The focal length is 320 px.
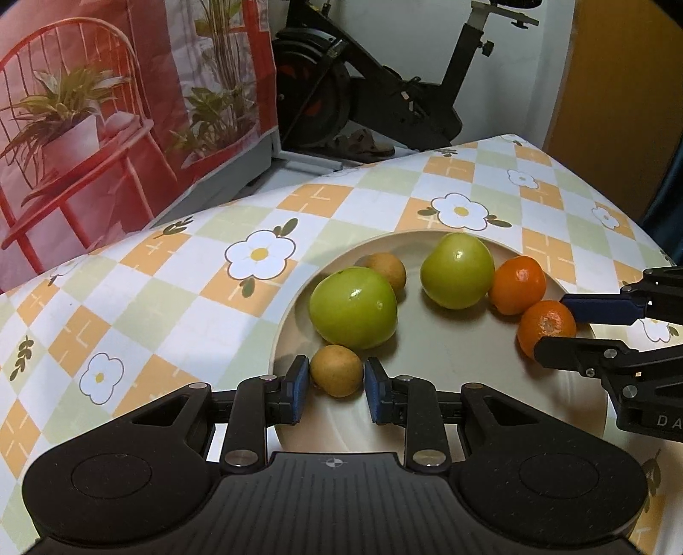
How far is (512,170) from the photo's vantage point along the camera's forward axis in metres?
0.327

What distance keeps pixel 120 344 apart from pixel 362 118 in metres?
1.119

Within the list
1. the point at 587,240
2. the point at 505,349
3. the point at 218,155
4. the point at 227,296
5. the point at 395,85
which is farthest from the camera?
the point at 218,155

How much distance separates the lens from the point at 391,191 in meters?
0.295

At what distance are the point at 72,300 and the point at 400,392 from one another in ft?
0.959

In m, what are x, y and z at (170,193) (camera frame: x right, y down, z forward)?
(-0.450, -0.263, 0.769)

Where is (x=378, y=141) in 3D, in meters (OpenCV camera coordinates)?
(0.179, -0.598, 1.198)

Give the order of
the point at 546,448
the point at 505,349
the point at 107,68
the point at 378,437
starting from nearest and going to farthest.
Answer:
the point at 546,448, the point at 378,437, the point at 505,349, the point at 107,68

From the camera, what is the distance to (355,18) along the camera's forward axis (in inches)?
37.30

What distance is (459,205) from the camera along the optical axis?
0.913ft

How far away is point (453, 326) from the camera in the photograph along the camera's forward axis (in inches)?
7.51

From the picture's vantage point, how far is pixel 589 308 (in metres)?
0.149

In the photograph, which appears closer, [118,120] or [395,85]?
[118,120]

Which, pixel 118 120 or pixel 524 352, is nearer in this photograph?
pixel 524 352

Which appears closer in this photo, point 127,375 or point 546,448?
point 546,448

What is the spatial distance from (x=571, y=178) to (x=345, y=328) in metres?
0.388

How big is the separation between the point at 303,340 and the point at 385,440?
0.070m

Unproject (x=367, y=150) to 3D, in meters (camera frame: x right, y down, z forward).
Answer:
(0.136, -0.571, 1.235)

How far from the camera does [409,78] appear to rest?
3.457ft

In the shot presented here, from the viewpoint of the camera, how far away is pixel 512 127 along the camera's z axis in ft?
3.344

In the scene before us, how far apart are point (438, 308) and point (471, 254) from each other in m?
0.043

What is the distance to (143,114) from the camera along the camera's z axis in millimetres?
581

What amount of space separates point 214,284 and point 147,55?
70.1 cm
